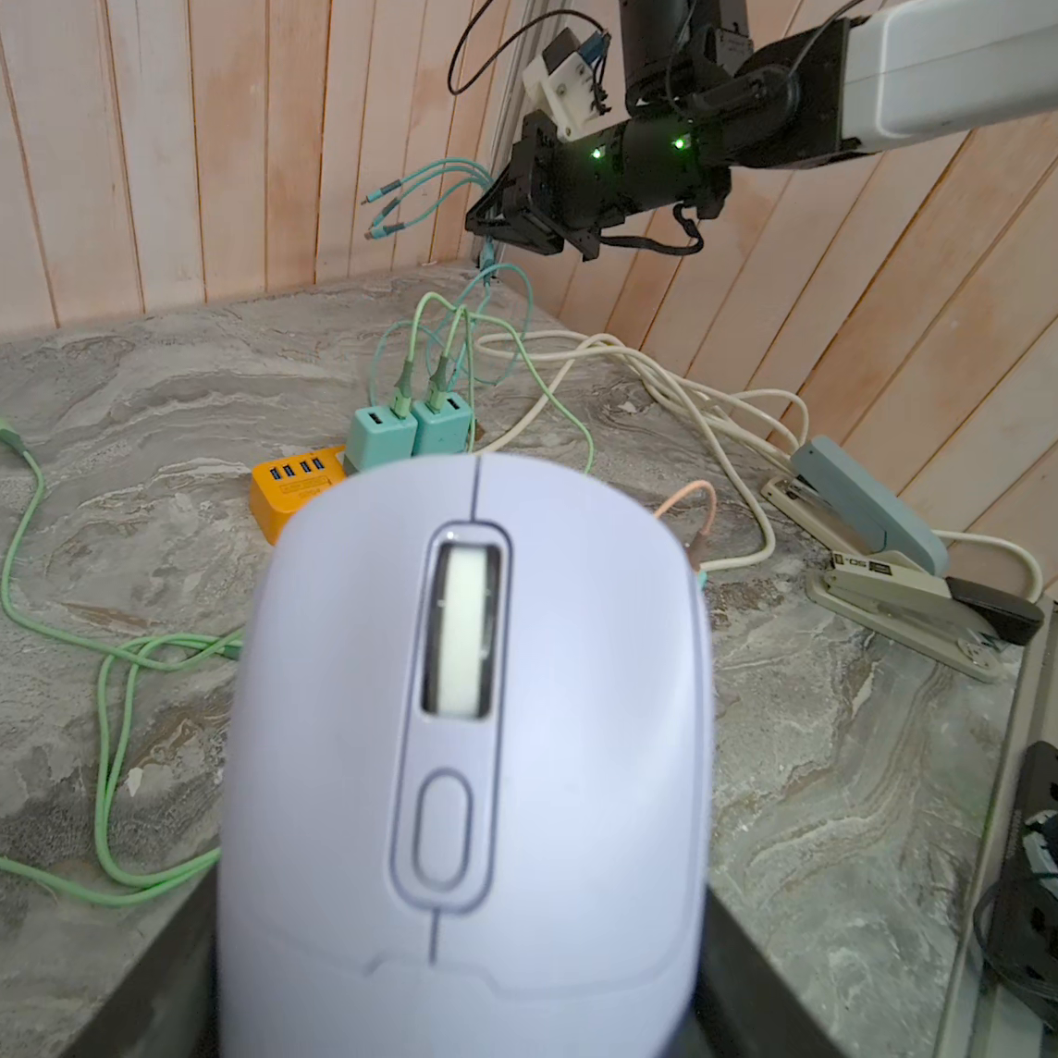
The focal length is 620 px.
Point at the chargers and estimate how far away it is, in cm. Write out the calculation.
Pixel: (382, 439)
Opposite edges: (346, 439), (415, 439)
Span in the image = 415 − 346 = 69 px
Actual span ≈ 4.5 cm
Distance from the camera = focal length × actual span ÷ span in the image = 620 × 4.5 ÷ 69 = 40.4 cm
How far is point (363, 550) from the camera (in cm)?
7.0
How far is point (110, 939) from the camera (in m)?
0.249
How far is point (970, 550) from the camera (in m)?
0.602
